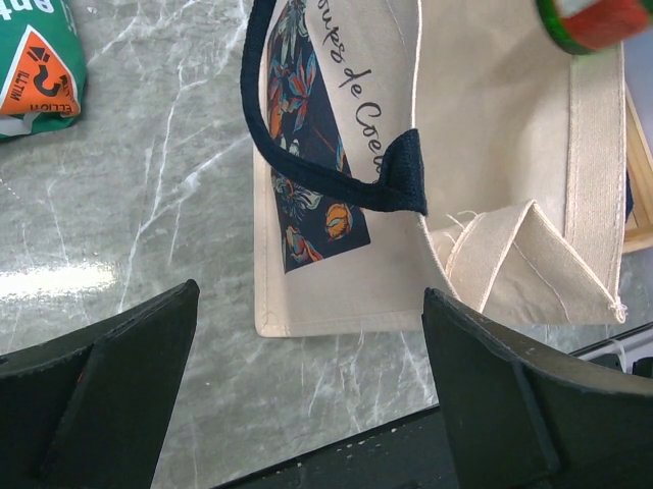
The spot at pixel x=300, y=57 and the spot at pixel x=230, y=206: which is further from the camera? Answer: The spot at pixel x=230, y=206
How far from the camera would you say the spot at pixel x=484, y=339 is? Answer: 9.4cm
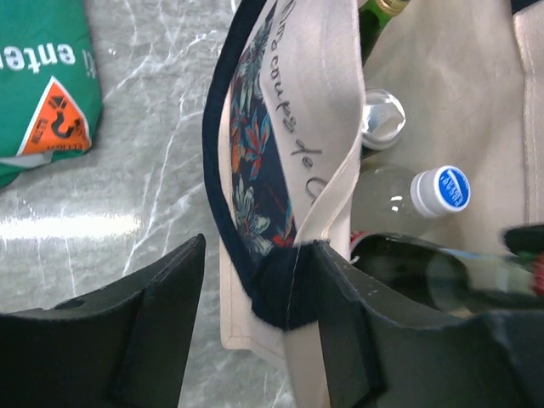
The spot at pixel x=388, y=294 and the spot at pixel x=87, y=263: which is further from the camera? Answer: The spot at pixel x=87, y=263
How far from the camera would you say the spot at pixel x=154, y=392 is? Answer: 9.0cm
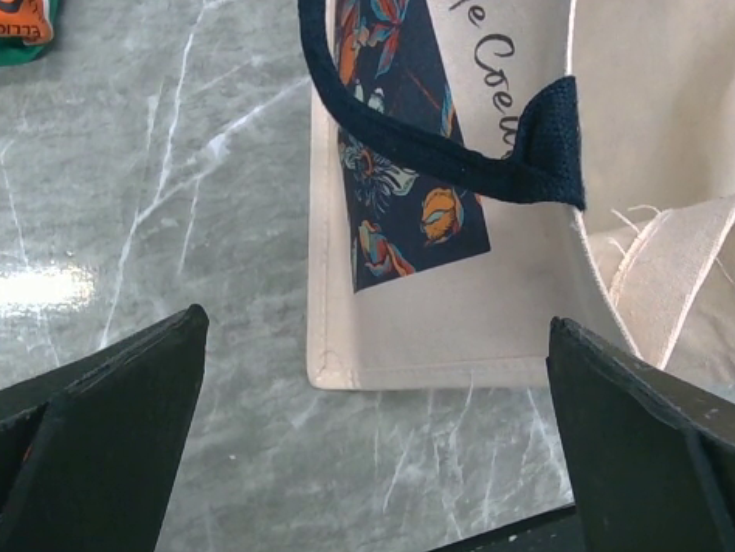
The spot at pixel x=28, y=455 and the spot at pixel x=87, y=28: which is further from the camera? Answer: The spot at pixel x=87, y=28
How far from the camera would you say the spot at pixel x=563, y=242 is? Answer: 17.6cm
